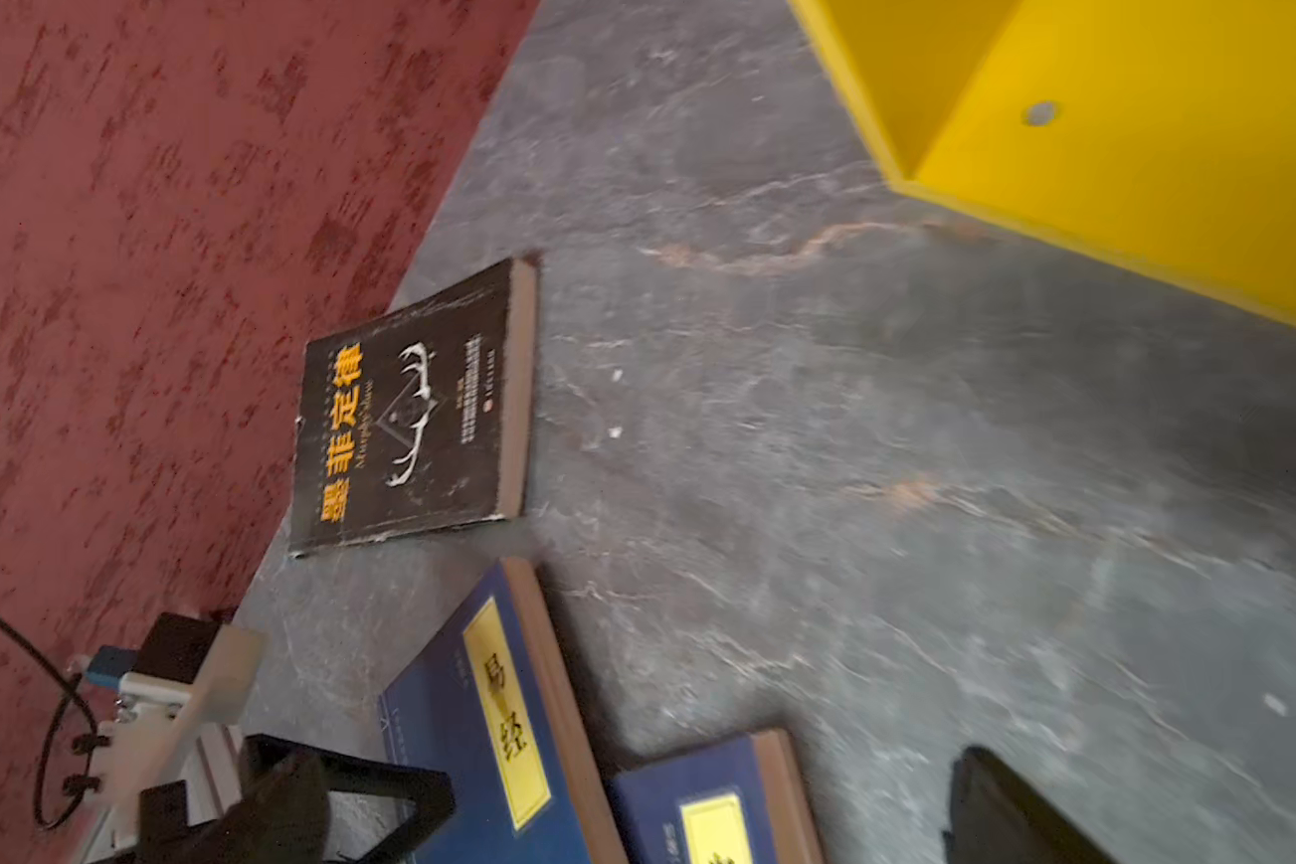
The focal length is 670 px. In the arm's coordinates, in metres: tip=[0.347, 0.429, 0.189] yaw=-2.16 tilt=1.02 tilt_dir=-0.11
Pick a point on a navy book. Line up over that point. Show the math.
Navy book: at (714, 812)
Spot straight below the gripper: (941, 757)
Offset right in the picture ≈ -0.074 m
Offset up in the picture ≈ -0.018 m
Picture right, in the arm's axes = (cos(yaw), sin(yaw)) = (cos(-2.16), sin(-2.16)) = (-0.556, -0.831)
Picture up, in the arm's axes = (-sin(yaw), cos(yaw)) = (0.831, -0.556)
Move = offset right · picture right + offset up · picture up = -0.074 · (-0.556, -0.831) + (-0.018) · (0.831, -0.556) = (0.026, 0.072) m
Goal = tip + move = (0.347, 0.429) + (0.026, 0.072) = (0.373, 0.501) m
Distance to move = √(0.026² + 0.072²) = 0.077 m
Lined up to begin with (within 0.02 m)? 0.077 ≥ 0.02, so no
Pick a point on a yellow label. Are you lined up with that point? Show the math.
Yellow label: at (509, 725)
Spot straight below the gripper: (941, 757)
Offset right in the picture ≈ -0.177 m
Offset up in the picture ≈ 0.007 m
Picture right, in the arm's axes = (cos(yaw), sin(yaw)) = (cos(-2.16), sin(-2.16)) = (-0.556, -0.831)
Picture up, in the arm's axes = (-sin(yaw), cos(yaw)) = (0.831, -0.556)
Move = offset right · picture right + offset up · picture up = -0.177 · (-0.556, -0.831) + 0.007 · (0.831, -0.556) = (0.104, 0.143) m
Goal = tip + move = (0.347, 0.429) + (0.104, 0.143) = (0.451, 0.572) m
Distance to move = √(0.104² + 0.143²) = 0.177 m
Lined up (within 0.02 m)? 0.177 ≥ 0.02, so no
